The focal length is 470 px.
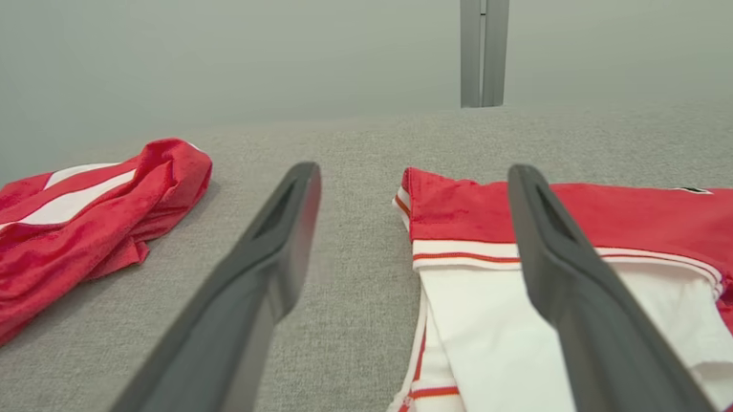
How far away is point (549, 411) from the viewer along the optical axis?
201 millimetres

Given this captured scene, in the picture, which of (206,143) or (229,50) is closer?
(206,143)

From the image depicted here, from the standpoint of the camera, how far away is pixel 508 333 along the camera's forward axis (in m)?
0.235

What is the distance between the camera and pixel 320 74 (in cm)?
79.2

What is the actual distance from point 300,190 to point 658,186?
13.02 inches

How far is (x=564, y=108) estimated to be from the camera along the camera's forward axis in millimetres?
473

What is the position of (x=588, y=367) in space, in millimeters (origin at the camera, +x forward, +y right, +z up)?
(72, 34, -25)

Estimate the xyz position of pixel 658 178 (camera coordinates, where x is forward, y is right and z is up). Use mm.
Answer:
(343, 225, 21)

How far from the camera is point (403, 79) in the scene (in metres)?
0.792

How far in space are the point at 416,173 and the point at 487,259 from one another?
71 millimetres

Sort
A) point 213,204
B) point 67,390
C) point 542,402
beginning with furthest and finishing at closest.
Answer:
point 213,204 > point 67,390 > point 542,402

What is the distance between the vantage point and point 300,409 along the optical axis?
0.238m

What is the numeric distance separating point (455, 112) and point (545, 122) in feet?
0.311

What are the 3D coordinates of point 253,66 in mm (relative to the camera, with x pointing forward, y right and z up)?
(788, -192, 240)

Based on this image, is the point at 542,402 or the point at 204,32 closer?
the point at 542,402

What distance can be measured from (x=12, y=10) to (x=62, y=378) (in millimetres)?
756

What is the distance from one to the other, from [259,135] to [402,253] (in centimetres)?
24.8

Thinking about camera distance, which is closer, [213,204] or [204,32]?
[213,204]

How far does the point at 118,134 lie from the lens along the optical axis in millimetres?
868

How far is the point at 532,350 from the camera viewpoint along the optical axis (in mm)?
225

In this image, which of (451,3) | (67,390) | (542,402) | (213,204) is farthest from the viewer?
(451,3)

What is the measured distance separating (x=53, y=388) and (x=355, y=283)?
169 millimetres

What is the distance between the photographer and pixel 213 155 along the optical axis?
45.7 cm
